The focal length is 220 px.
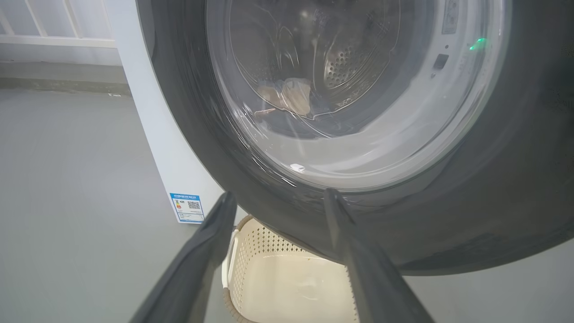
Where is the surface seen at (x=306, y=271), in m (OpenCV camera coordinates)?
(0.051, 0.272, 0.515)

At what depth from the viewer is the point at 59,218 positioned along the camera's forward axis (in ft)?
1.817

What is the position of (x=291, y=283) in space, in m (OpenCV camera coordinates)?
(0.014, 0.288, 0.491)

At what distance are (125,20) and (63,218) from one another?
0.572m

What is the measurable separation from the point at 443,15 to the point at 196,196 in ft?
1.790

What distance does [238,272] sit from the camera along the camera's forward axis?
1.425ft

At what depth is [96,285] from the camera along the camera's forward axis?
0.443 metres

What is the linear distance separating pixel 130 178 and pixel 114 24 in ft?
1.818

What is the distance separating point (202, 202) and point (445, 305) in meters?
0.583

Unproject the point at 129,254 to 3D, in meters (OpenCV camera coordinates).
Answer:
(-0.364, 0.230, 0.504)

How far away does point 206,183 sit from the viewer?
0.468 meters

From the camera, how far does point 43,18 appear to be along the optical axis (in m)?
0.842

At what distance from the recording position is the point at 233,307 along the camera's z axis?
1.074 feet

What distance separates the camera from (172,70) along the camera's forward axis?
0.954ft

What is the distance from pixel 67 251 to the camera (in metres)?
0.491

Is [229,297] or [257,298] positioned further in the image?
[257,298]

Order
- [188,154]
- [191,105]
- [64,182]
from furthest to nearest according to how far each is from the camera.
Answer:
[64,182] → [188,154] → [191,105]

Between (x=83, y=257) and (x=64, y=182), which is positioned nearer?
(x=83, y=257)

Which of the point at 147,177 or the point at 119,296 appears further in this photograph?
the point at 147,177

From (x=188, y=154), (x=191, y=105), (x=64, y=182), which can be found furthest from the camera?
(x=64, y=182)

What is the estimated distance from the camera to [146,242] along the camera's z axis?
53.1 centimetres

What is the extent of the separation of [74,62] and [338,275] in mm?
1444

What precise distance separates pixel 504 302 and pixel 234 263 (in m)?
0.612
